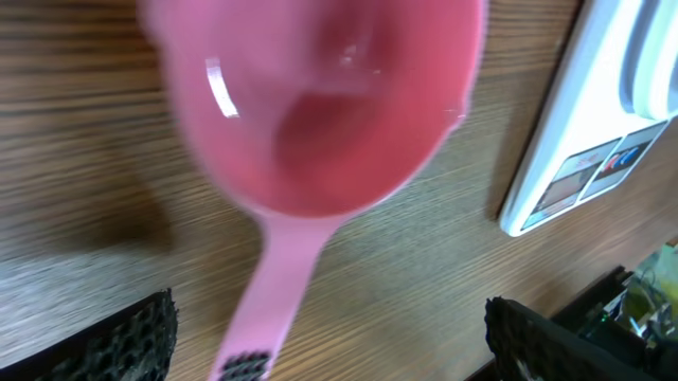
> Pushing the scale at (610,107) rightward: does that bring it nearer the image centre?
no
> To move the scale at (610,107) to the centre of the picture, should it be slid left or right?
left
